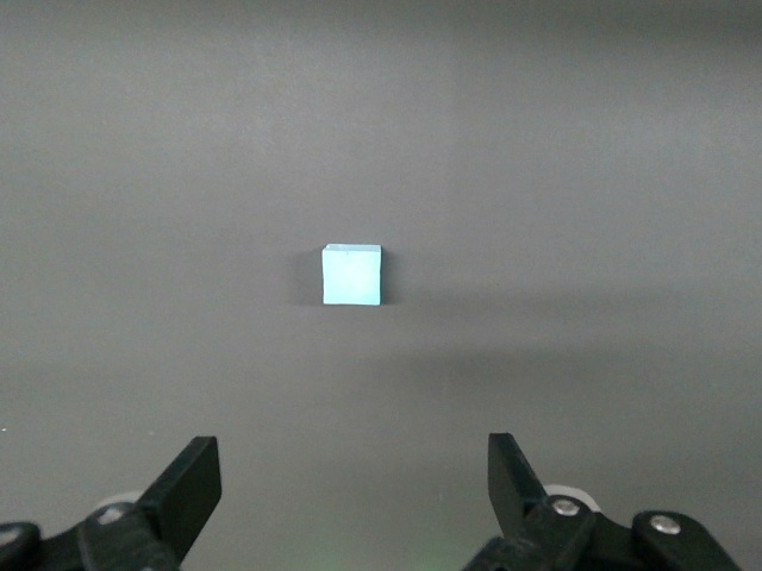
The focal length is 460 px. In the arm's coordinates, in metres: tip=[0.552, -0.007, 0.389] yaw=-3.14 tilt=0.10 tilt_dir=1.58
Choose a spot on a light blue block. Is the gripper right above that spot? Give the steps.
Light blue block: pixel (350, 264)
Going straight down, the gripper lands at: (374, 289)
Error right in the picture ≈ -0.025 m
Error up in the picture ≈ 0.027 m
Picture right, in the arm's axes = (cos(yaw), sin(yaw)) = (cos(-3.14), sin(-3.14)) = (-1.000, -0.002)
Picture up, in the arm's axes = (-sin(yaw), cos(yaw)) = (0.002, -1.000)
Move = error right * picture right + error up * picture up = -0.025 * (-1.000, -0.002) + 0.027 * (0.002, -1.000) = (0.025, -0.027) m
New position = tip + move = (0.552, -0.007) + (0.025, -0.027) = (0.577, -0.034) m
Distance to move = sqrt(0.025^2 + (-0.027)^2) = 0.037 m
Lined up (within 0.02 m)? 0.037 >= 0.02, so no
